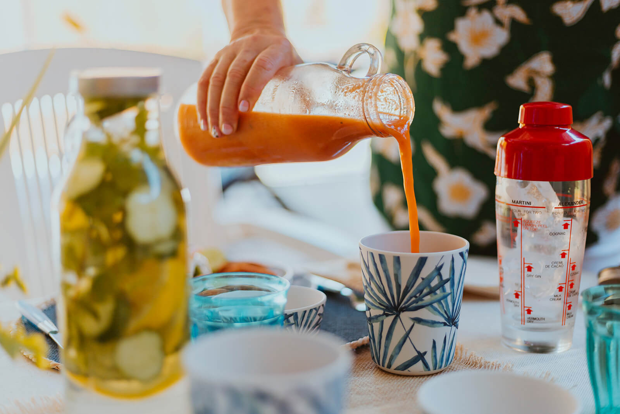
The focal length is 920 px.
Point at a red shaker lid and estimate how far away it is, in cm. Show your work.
Pixel: (544, 146)
Edge pixels: (497, 146), (591, 146)
Apparent size = 591 - 497 = 94 px
Physical size: about 8.2 cm
Distance from the camera = focal length * physical size / apparent size = 920 * 8.2 / 94 = 80.3 cm
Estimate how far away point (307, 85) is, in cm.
90.2
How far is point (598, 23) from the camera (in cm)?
110.1
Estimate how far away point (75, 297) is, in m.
0.60
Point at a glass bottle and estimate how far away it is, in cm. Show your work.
Pixel: (307, 114)
Edge pixels: (184, 144), (409, 90)
Apparent size = sqrt((409 - 184)^2 + (144 - 90)^2) = 231 px
Physical size: about 22.6 cm
Distance from the camera = focal length * physical size / apparent size = 920 * 22.6 / 231 = 90.0 cm
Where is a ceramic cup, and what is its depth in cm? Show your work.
Pixel: (413, 299)
Edge pixels: (412, 373), (420, 232)
Apparent size = sqrt((420 - 412)^2 + (373 - 232)^2) = 141 px
Physical size: about 11.8 cm
Distance from the camera = focal length * physical size / apparent size = 920 * 11.8 / 141 = 77.0 cm
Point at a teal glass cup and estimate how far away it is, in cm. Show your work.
Pixel: (237, 302)
Edge pixels: (190, 307), (285, 295)
Apparent size = sqrt((285 - 190)^2 + (307 - 295)^2) = 96 px
Physical size: about 7.3 cm
Distance from the camera = focal length * physical size / apparent size = 920 * 7.3 / 96 = 70.0 cm
